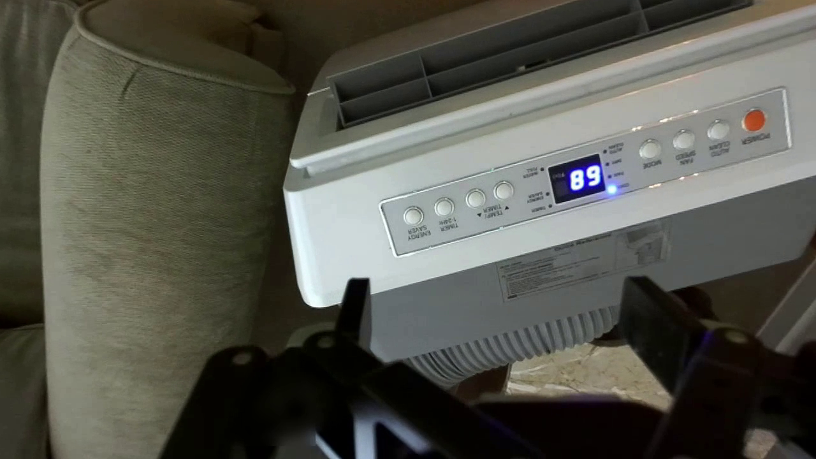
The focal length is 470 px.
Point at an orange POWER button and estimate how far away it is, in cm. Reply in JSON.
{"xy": [755, 118], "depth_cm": 34.8}
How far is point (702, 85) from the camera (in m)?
0.344
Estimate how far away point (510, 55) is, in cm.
40.4
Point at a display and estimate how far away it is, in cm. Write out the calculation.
Position in the image: (576, 176)
Opposite edges: (551, 186), (603, 171)
Span in pixels = √((603 - 551)² + (186 - 171)²) = 54 px
Real span ≈ 4.1 cm
Distance from the camera = focal length × real span / span in pixels = 470 × 4.1 / 54 = 35.7 cm
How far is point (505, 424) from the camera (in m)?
0.088
